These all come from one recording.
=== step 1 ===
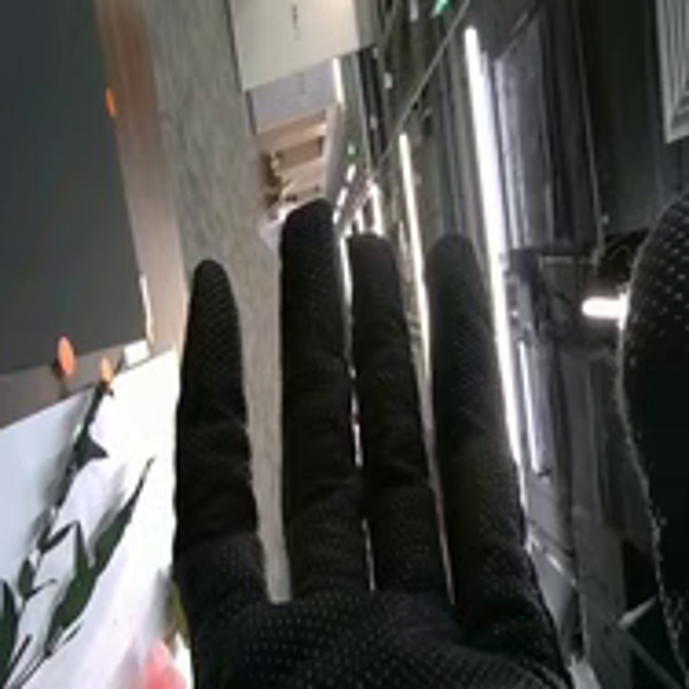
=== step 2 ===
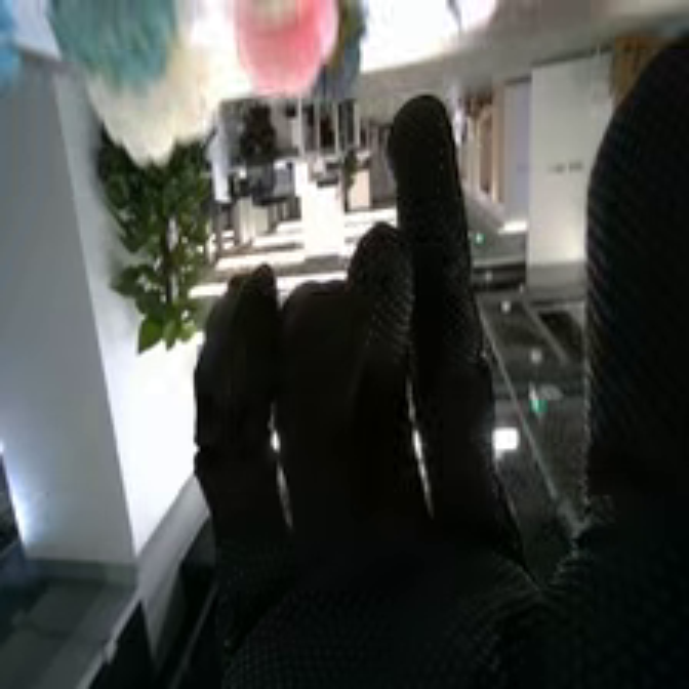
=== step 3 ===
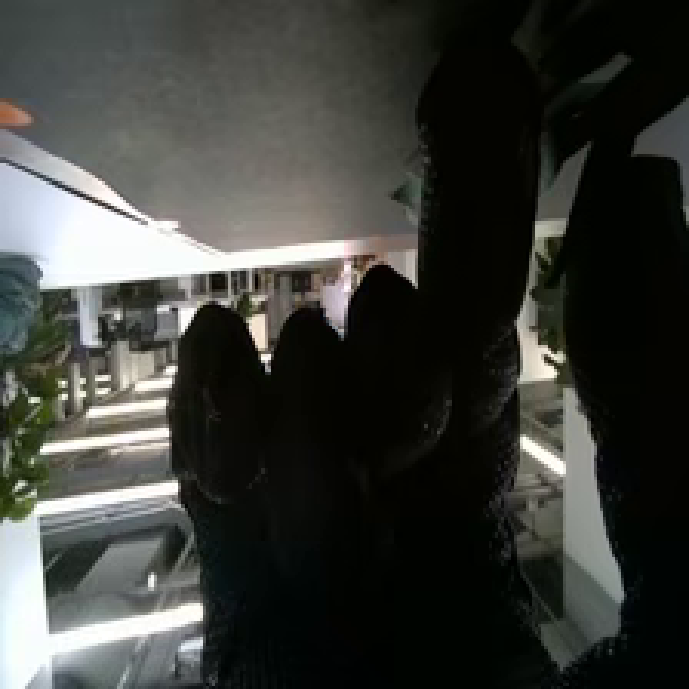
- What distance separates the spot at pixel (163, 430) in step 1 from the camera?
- About 36.7 cm
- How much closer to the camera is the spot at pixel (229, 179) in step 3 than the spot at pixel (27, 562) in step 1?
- 7.4 cm
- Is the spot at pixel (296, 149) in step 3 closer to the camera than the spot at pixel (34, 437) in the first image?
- Yep
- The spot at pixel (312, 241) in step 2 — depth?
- About 520.8 cm
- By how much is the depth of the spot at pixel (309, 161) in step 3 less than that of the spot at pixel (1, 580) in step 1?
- 6.5 cm
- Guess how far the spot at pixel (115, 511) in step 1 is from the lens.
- About 28.0 cm
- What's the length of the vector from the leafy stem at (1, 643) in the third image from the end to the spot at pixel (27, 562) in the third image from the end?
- About 2.3 cm
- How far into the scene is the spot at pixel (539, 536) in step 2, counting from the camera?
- About 260.4 cm
